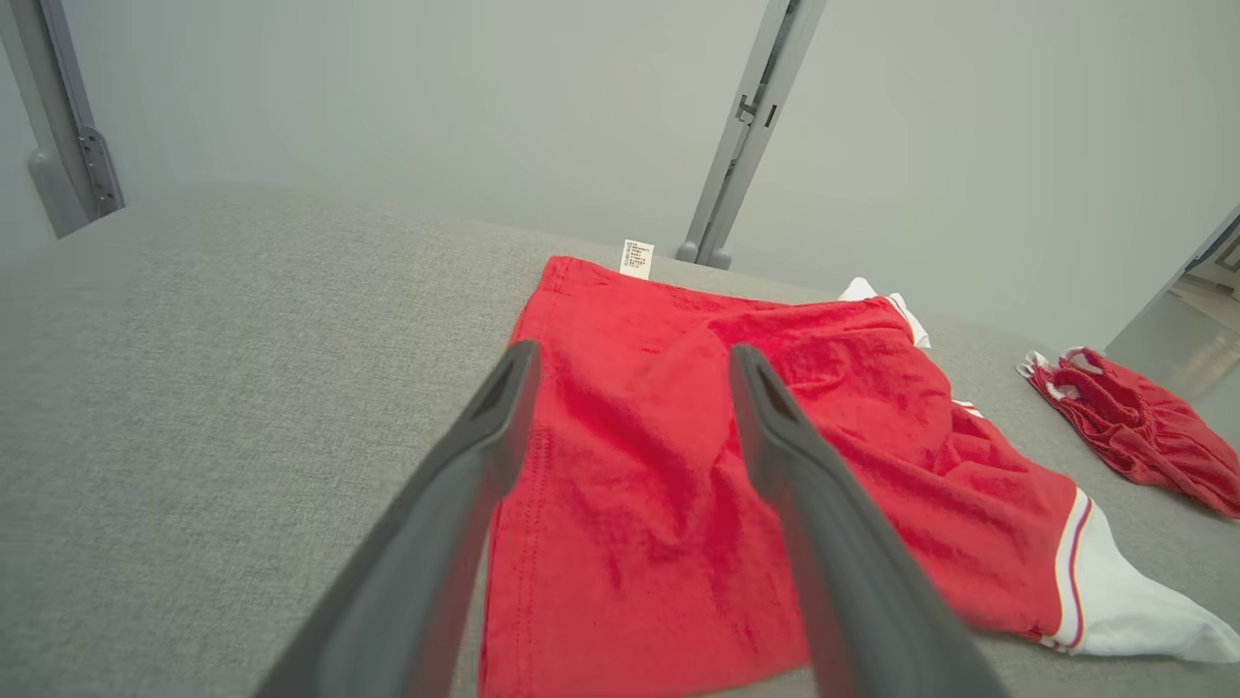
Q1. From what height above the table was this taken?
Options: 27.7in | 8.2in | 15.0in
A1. 8.2in

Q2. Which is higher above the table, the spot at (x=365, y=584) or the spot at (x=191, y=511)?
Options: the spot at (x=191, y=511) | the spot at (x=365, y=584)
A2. the spot at (x=365, y=584)

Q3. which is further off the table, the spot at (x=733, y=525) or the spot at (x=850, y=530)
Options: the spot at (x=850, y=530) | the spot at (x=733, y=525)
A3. the spot at (x=850, y=530)

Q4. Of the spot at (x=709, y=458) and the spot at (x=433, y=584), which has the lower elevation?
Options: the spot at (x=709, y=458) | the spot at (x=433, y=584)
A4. the spot at (x=709, y=458)

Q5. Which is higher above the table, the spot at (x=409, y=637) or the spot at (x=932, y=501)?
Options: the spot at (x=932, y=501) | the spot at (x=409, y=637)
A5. the spot at (x=409, y=637)

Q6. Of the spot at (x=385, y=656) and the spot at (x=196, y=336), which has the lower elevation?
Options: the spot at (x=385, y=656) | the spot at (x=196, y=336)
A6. the spot at (x=196, y=336)

